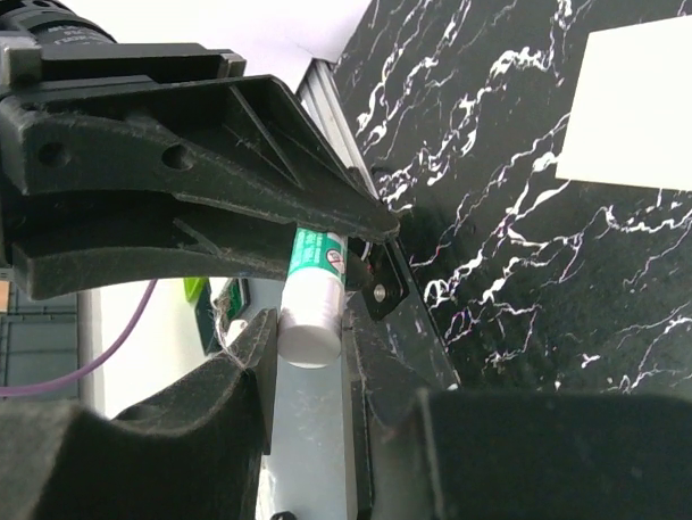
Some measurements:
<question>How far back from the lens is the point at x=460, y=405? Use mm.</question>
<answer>37</answer>
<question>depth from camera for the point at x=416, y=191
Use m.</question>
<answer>0.540</answer>
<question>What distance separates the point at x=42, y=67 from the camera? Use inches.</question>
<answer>5.2</answer>
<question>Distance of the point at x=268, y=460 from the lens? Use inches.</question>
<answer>33.0</answer>
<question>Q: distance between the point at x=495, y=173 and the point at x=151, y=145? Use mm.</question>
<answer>366</answer>
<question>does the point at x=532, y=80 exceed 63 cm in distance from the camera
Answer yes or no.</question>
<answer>No</answer>
